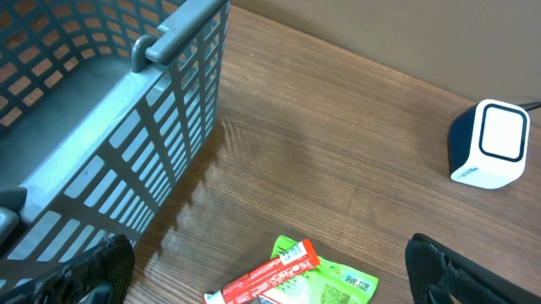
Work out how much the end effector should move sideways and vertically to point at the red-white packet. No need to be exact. 0.03 metres to the right, then 0.20 metres down
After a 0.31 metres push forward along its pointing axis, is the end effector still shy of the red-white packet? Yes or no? no
